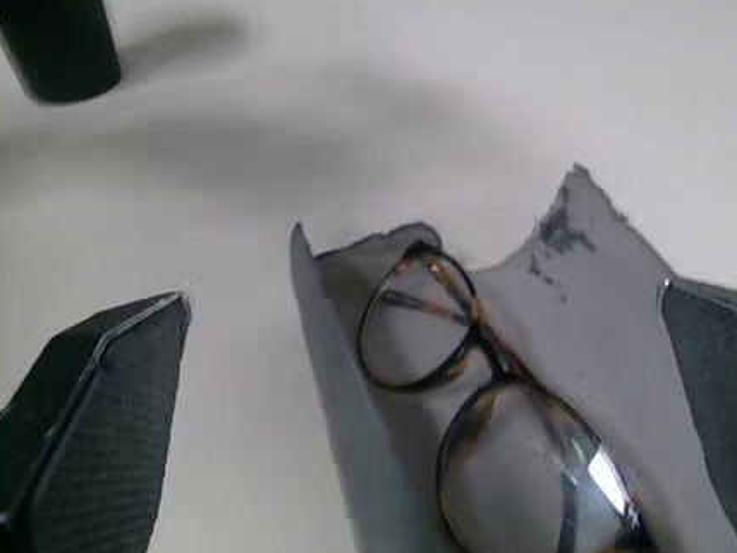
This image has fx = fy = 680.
farther of the point at (722, 438) and the point at (571, 267): The point at (571, 267).
d(the point at (392, 342), the point at (308, 423)): 4.2cm.
distance from camera to the point at (158, 85): 41.3cm.
the point at (450, 529) camera distance: 18.6cm.
measured depth of the point at (308, 423): 21.6cm.
measured depth of the point at (614, 545): 18.0cm.
depth at the point at (392, 342): 23.6cm.
